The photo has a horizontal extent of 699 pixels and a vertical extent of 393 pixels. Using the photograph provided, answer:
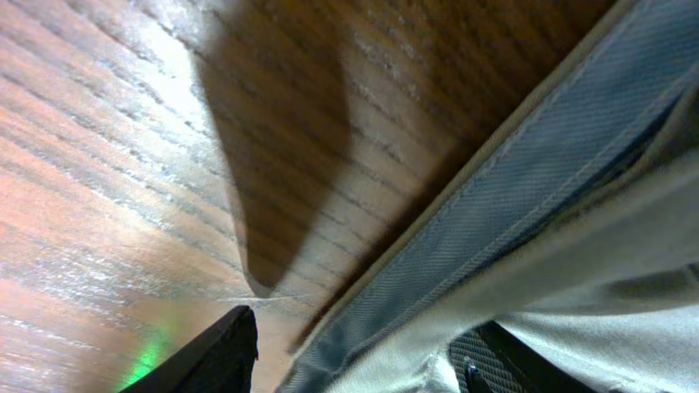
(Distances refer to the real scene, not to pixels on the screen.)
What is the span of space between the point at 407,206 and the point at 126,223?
0.208 feet

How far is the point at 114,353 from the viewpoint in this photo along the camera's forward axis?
5.03 inches

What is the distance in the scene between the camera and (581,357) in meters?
0.12

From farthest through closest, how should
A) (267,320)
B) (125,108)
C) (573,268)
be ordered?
(267,320)
(573,268)
(125,108)

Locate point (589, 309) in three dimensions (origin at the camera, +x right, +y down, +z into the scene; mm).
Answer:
(63, 30, 94)

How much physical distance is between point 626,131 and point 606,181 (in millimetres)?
12

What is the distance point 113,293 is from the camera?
100mm

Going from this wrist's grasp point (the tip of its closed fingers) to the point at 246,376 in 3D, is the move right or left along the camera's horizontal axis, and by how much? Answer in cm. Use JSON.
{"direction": "left", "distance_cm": 2.6}

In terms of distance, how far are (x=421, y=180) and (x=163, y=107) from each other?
0.157 ft

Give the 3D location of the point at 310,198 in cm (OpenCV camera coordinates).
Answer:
(-0.9, 0.0, 7.4)

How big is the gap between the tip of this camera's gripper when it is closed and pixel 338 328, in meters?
0.01

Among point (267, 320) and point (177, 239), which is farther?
point (267, 320)

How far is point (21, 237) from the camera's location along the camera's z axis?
0.08 meters

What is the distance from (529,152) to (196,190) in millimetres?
65

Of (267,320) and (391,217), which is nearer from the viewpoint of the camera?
(391,217)

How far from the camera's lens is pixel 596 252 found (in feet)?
0.26

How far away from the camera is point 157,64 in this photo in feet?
0.18

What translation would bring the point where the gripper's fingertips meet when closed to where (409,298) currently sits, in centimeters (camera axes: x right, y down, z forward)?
(1.6, -0.7, -0.1)

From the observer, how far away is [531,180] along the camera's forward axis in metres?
0.07

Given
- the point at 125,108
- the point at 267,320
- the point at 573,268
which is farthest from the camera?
the point at 267,320

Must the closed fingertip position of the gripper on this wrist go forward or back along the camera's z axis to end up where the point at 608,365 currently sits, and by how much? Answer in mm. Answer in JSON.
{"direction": "forward", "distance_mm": 23}

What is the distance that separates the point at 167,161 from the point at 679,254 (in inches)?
4.39

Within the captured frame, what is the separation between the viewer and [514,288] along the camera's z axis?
87 millimetres

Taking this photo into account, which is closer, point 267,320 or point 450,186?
point 450,186

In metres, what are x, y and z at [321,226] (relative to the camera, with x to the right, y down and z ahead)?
(-0.007, 0.006, 0.079)

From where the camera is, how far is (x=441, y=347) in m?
0.11

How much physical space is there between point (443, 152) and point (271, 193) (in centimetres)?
3.5
